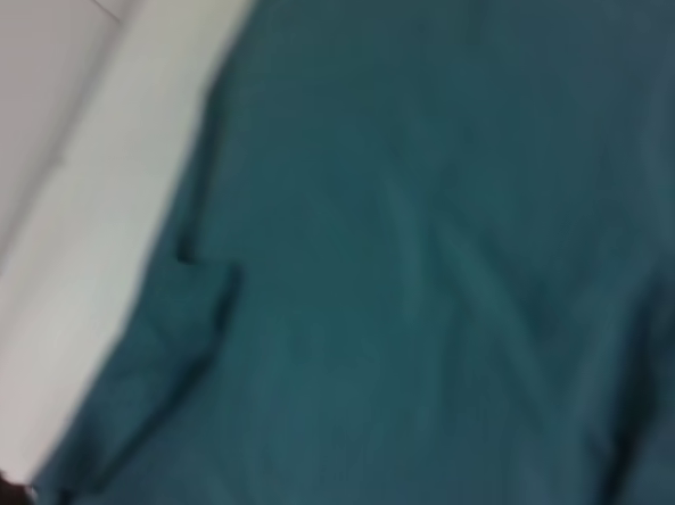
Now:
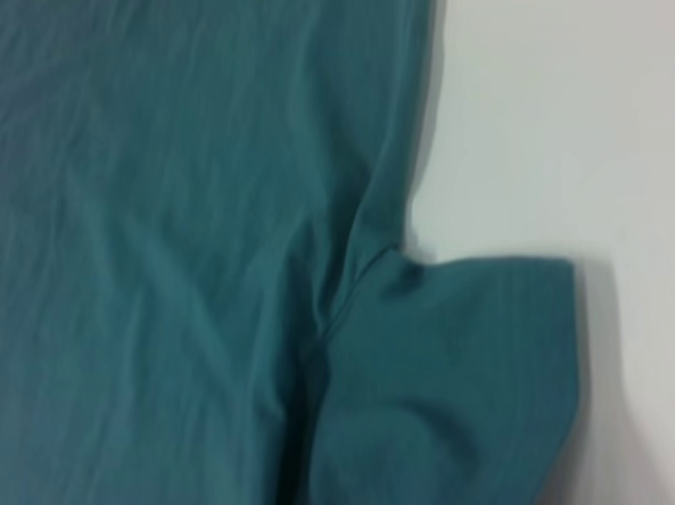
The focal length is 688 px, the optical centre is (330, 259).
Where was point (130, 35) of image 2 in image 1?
[471, 52]
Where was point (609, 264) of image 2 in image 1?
out of view
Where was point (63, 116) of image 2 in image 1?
[393, 122]
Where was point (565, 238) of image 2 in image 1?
out of view
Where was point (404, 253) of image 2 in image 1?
out of view
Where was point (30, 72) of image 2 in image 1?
[360, 72]
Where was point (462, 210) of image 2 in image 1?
out of view
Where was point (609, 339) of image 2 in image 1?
out of view
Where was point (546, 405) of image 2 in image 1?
out of view
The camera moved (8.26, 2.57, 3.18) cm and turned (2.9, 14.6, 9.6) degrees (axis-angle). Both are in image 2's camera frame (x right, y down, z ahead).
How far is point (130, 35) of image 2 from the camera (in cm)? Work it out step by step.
Same point in image 1: (471, 52)
Lens distortion: small
Corrected for the turn = (471, 52) rotated by (-2.9, -14.6, -9.6) degrees = (261, 86)
Shift in x = 261 - 130 = 131 px
Pixels from centre = 261 - 330 = -69 px
Depth = (focal length * move right - pixels from centre * move ahead) / shift = (688 * 8.26 - (-69) * 3.18) / 131 = (5682.88 - (-219.42)) / 131 = 5902.3 / 131 = 45.1 cm
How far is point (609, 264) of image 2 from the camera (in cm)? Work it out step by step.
Same point in image 1: out of view, so can't triangulate
Depth by eye: about 23.5 cm
